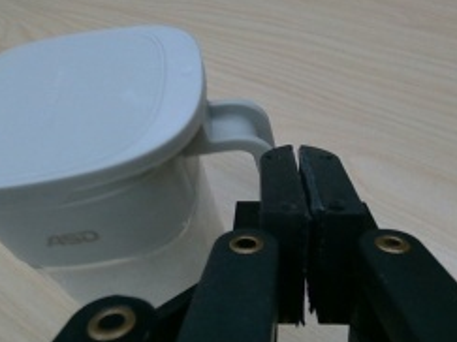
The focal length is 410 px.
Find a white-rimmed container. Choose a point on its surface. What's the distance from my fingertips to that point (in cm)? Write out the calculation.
Where the fingertips would meet: at (292, 184), depth ~ 11.2 cm
White-rimmed container: at (79, 123), depth ~ 11.2 cm
Ahead = object depth - fingertip depth = 11.2 - 11.2 = 0.0 cm
Right of the fingertips ~ -5.9 cm
Down from the fingertips ~ -1.7 cm
Straight-line distance = sqrt(ahead**2 + right**2 + down**2) = sqrt(0.0**2 + (-5.9)**2 + (-1.7)**2) = 6.1 cm
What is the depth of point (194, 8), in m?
0.386
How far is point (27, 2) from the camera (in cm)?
42.6
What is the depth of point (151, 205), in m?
0.120
